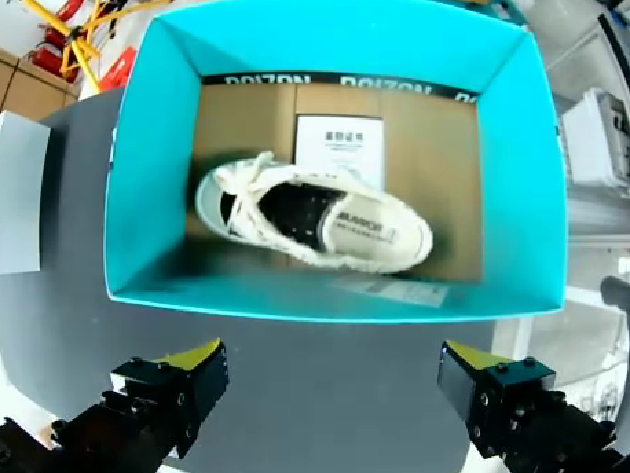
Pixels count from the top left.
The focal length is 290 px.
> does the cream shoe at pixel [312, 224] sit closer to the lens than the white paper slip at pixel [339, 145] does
yes
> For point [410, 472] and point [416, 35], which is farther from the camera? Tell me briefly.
The farther one is point [410, 472].
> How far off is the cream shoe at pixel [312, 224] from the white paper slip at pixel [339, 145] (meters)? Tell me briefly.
Just about 0.135m.
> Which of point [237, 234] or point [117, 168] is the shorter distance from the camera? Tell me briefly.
The nearer one is point [117, 168].
